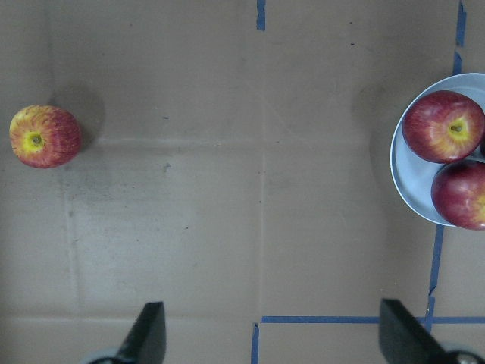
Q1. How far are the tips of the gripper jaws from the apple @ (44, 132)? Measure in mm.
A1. 329 millimetres, roughly.

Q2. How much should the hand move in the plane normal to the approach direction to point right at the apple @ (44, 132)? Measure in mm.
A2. Move the gripper 226 millimetres to the left and 89 millimetres up.

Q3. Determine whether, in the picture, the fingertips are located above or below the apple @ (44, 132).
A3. In the picture, the fingertips are below the apple @ (44, 132).

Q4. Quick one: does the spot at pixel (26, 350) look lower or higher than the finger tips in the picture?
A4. The spot at pixel (26, 350) is lower in the picture.

